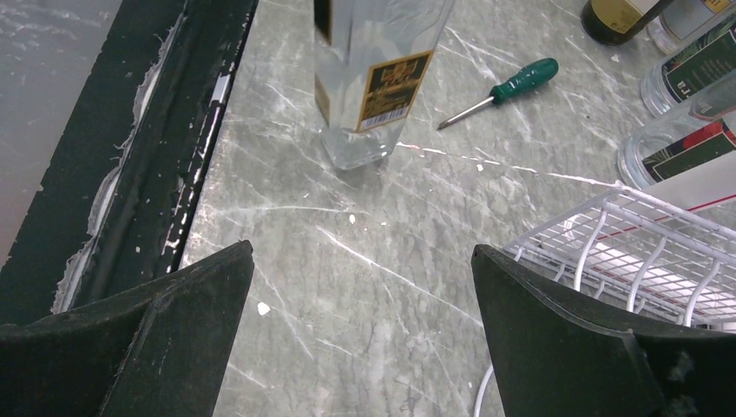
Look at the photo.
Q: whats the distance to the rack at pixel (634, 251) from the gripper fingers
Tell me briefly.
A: From the fingertips, the distance to the rack at pixel (634, 251) comes to 24.5 centimeters.
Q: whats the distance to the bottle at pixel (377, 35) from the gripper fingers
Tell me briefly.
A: From the fingertips, the distance to the bottle at pixel (377, 35) comes to 12.6 centimeters.
